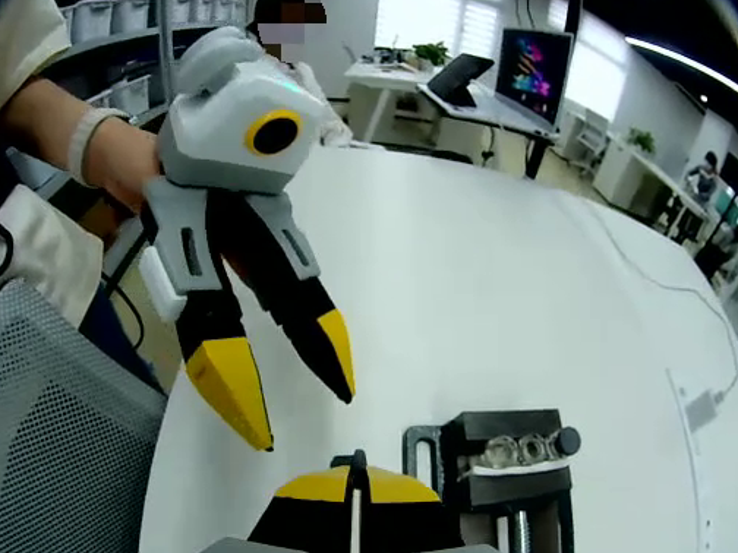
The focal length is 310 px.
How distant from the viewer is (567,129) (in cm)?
322.1

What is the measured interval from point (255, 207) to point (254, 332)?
12.7cm

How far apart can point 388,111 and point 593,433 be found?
2.90m

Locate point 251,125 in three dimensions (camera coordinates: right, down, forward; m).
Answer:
(-0.050, -0.068, 0.118)

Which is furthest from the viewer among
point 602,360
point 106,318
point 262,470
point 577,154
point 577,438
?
point 577,154

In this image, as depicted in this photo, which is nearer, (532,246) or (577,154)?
(532,246)

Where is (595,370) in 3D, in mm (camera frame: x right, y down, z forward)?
(242, 88, 253)

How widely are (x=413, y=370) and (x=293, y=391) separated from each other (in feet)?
0.31

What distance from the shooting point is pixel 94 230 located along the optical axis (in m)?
1.04

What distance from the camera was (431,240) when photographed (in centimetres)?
36.5

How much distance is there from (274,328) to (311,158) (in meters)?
0.36

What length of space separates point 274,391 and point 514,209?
44.2 centimetres

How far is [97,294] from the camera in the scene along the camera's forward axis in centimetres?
19.9

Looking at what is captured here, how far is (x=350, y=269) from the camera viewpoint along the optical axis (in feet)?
1.03

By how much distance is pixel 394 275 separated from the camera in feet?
1.02

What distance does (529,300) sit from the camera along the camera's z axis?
0.31 metres

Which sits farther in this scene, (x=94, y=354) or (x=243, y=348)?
(x=94, y=354)

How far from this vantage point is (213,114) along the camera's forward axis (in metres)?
0.11

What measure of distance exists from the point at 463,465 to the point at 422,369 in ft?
0.30

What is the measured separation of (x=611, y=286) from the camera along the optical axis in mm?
364

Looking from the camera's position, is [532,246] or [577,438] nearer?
[577,438]

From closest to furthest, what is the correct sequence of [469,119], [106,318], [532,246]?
[106,318] < [532,246] < [469,119]

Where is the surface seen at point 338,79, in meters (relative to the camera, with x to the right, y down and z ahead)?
(-0.342, -2.625, 3.494)
